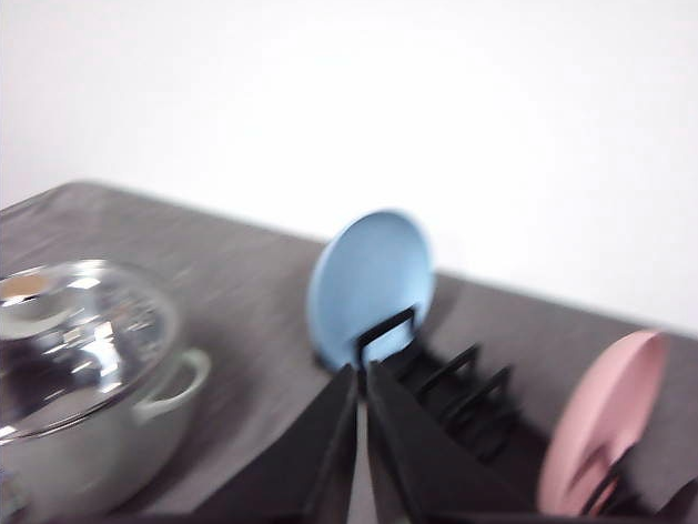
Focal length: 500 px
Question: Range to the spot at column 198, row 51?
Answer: Looks like 83.9 cm.

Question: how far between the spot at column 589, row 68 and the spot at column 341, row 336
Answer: It comes to 45.7 cm.

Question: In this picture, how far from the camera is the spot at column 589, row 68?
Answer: 62.6 cm.

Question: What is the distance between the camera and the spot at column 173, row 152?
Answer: The camera is 96.9 cm from the spot at column 173, row 152.

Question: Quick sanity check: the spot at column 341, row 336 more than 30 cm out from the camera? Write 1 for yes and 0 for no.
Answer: 1

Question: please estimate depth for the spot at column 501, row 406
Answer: It's about 56.3 cm away.

